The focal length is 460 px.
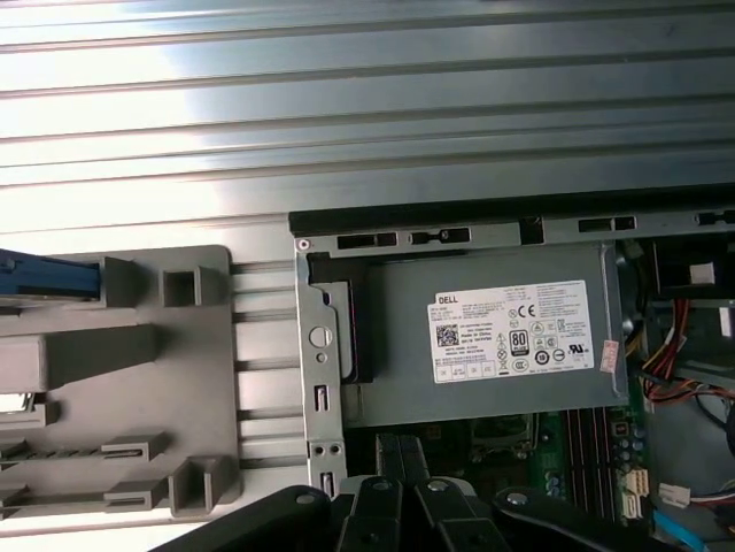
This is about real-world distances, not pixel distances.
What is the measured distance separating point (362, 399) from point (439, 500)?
11.3 centimetres

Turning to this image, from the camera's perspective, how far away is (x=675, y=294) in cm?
22.2

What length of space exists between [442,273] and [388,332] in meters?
0.038

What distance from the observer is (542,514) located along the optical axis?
9.6 centimetres

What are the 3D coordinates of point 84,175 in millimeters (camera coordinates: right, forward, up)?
(-237, 377, 89)

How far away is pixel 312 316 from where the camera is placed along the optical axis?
0.201 m

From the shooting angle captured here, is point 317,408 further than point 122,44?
No

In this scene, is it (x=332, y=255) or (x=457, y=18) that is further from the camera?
(x=457, y=18)

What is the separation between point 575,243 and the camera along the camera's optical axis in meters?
0.213

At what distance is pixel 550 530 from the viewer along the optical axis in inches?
3.60

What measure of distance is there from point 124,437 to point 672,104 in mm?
533

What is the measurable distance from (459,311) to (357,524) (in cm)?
14.0

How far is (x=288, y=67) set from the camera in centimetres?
38.3

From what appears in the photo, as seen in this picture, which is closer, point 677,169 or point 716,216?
point 716,216

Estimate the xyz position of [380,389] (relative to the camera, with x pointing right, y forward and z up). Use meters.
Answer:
(0.006, 0.214, -0.051)

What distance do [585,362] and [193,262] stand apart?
295mm

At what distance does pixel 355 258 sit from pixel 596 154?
0.930 ft

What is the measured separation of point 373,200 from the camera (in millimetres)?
379

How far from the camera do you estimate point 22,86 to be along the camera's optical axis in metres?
0.379

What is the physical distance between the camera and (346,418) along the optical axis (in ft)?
0.699

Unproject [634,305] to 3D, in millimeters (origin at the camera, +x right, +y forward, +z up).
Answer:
(212, 358, -18)
